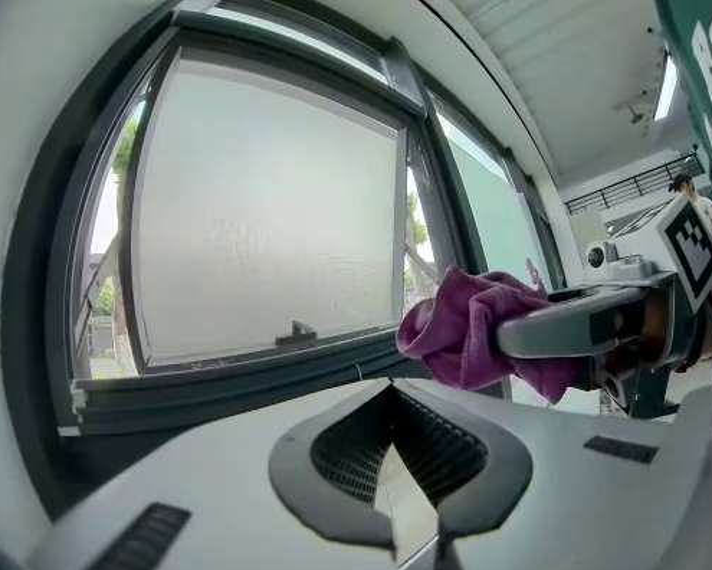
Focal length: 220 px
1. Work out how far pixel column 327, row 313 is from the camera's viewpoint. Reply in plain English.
I'd estimate 54.8cm.
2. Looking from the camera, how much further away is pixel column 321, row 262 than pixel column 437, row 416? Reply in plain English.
The gap is 47.7cm.
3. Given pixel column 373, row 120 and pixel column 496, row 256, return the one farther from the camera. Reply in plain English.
That's pixel column 496, row 256.
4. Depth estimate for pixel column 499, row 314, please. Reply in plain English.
It's 11.8cm away.
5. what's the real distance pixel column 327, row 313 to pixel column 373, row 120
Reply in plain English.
62.5cm or so.
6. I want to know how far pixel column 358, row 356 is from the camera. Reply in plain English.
It's roughly 33.2cm from the lens.
